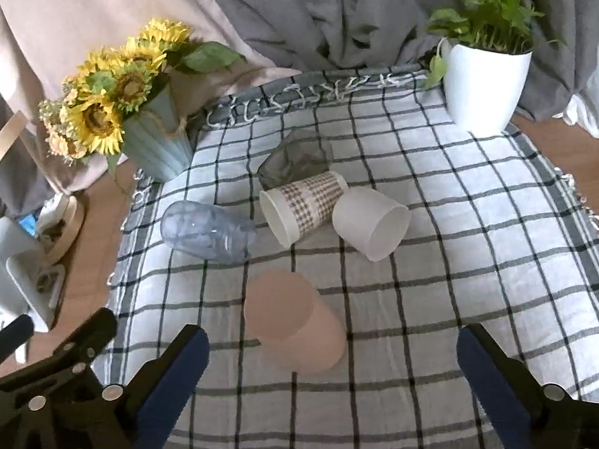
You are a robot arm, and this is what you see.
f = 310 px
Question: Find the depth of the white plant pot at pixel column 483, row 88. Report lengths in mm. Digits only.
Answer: 365

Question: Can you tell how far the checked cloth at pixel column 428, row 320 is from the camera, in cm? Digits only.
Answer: 30.1

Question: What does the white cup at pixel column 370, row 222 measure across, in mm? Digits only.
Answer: 86

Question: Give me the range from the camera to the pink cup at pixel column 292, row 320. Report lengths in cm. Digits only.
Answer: 21.7

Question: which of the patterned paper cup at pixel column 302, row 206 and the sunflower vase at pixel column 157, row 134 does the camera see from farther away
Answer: sunflower vase

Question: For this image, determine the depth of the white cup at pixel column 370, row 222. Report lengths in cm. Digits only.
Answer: 30.4

